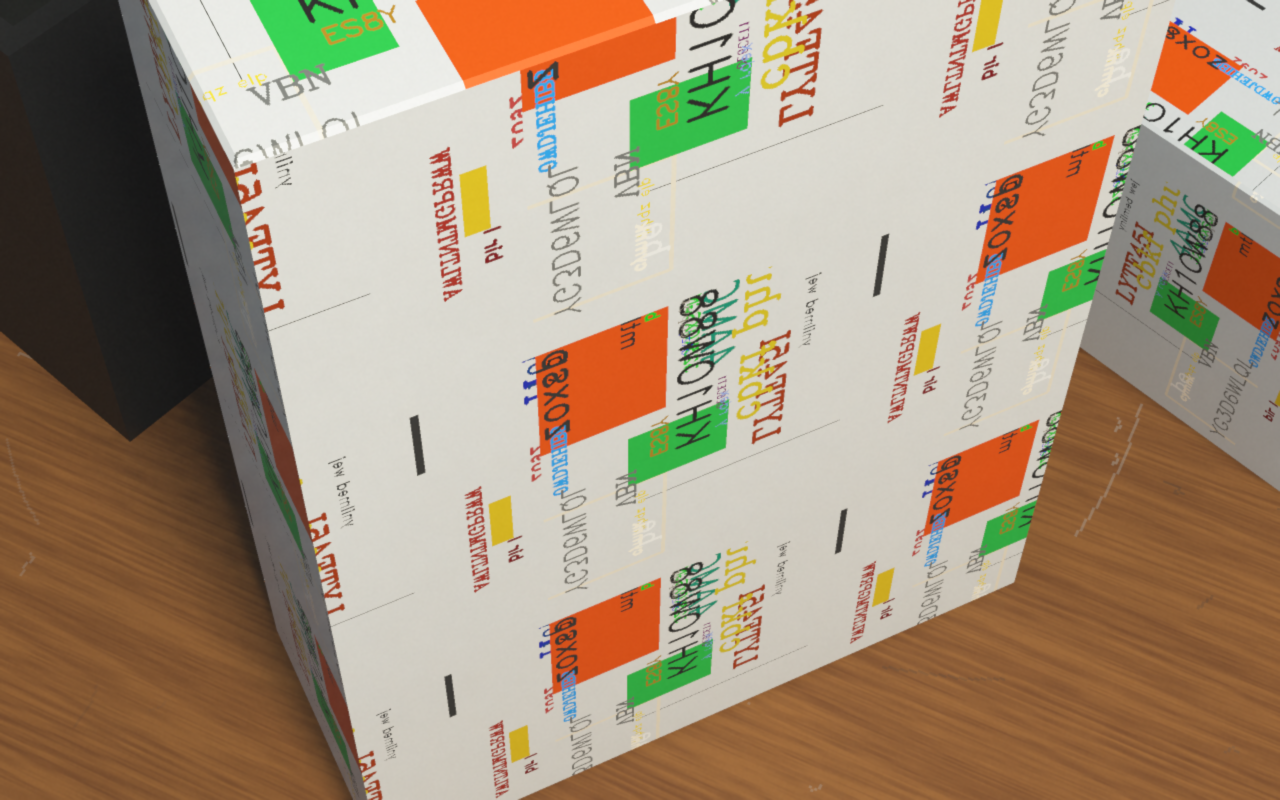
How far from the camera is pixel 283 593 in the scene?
16.52 inches

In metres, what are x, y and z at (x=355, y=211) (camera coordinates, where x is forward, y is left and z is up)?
(0.287, 0.036, 0.024)

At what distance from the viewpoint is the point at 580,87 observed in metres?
0.289

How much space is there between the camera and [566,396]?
13.47 inches

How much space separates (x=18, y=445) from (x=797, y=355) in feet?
0.679

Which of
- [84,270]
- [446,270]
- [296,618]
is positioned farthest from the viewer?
[84,270]

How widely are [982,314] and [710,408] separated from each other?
5.2 centimetres

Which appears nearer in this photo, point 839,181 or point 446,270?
point 446,270

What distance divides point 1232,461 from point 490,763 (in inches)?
7.06

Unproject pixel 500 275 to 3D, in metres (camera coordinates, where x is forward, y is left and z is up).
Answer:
(0.312, 0.019, 0.017)

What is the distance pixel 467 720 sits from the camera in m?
0.408

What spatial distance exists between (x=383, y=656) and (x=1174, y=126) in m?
0.191

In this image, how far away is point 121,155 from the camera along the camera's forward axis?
0.435 m

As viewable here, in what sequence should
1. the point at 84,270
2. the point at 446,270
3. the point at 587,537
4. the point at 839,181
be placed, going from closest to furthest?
the point at 446,270, the point at 839,181, the point at 587,537, the point at 84,270

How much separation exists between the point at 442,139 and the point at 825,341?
0.100 meters

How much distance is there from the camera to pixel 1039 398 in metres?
0.414

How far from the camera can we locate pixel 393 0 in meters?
0.287

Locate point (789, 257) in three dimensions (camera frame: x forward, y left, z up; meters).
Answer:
(0.341, -0.023, 0.022)

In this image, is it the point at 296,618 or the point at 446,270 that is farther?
the point at 296,618

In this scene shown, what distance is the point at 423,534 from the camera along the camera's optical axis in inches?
13.92

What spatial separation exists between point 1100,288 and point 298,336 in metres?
0.239

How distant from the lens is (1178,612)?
0.470 metres
